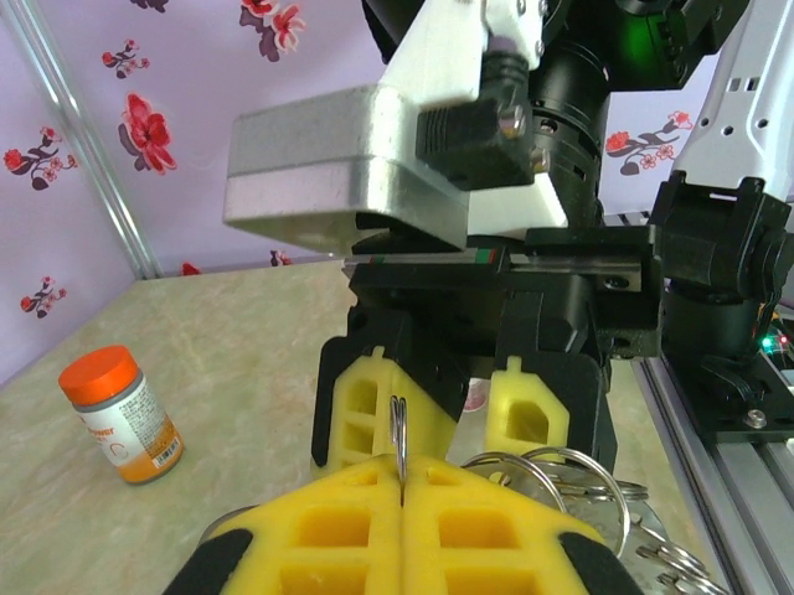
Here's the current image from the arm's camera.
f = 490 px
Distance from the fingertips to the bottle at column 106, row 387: 0.34 m.
